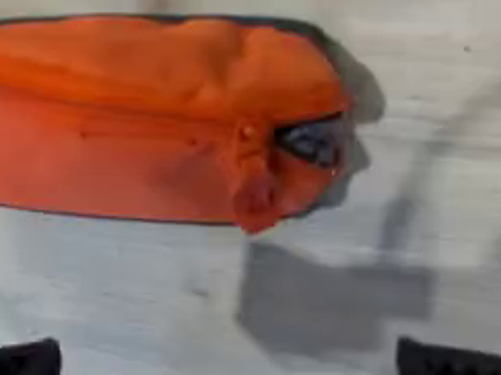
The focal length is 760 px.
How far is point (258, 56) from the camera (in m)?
0.263
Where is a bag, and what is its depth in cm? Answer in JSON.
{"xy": [95, 116], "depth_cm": 25.6}
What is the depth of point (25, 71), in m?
0.255
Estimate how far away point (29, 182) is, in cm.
29.8
